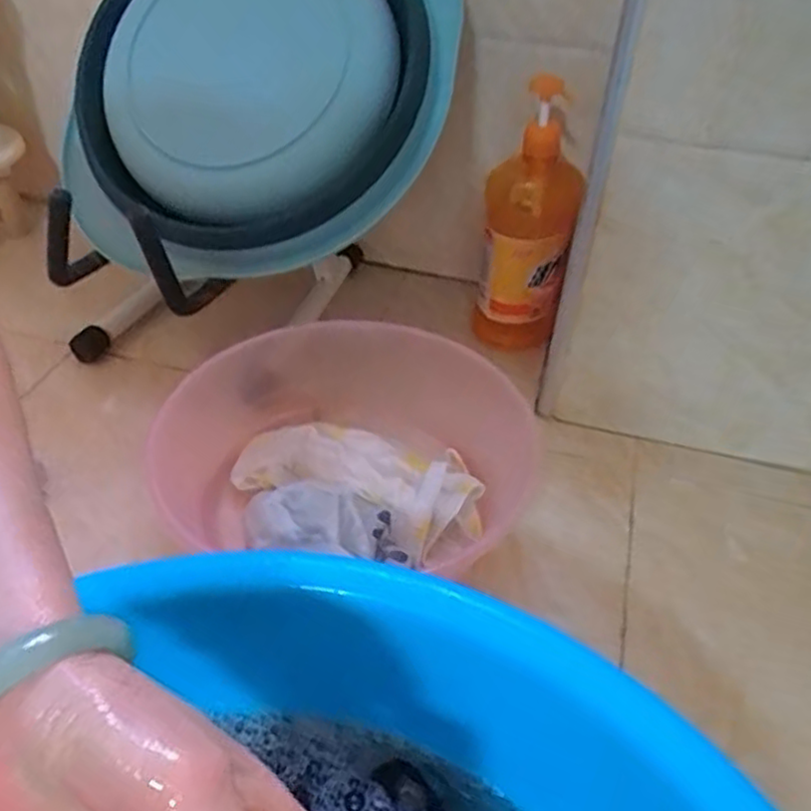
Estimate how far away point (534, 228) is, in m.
0.70
